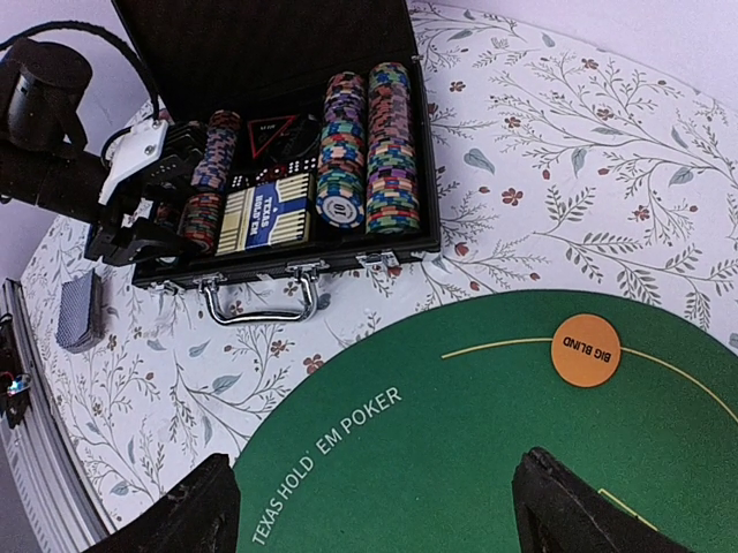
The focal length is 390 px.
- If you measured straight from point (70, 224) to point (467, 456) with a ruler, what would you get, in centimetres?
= 62.9
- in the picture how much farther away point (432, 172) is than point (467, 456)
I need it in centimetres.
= 5.5
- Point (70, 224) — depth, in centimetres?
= 49.3
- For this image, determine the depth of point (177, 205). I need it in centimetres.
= 35.3
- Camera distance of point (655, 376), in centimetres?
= 20.8
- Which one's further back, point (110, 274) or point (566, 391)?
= point (110, 274)
